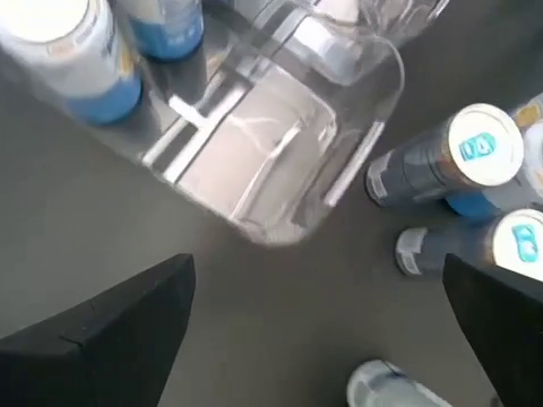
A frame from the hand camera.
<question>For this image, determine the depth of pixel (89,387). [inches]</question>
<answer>2.4 inches</answer>
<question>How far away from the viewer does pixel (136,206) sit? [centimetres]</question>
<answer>31.4 centimetres</answer>
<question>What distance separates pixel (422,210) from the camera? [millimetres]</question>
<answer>354 millimetres</answer>
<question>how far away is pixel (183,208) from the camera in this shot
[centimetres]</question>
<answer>31.9 centimetres</answer>
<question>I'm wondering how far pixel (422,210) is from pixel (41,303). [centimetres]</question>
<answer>34.4 centimetres</answer>
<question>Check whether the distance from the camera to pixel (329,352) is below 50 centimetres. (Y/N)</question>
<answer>Y</answer>
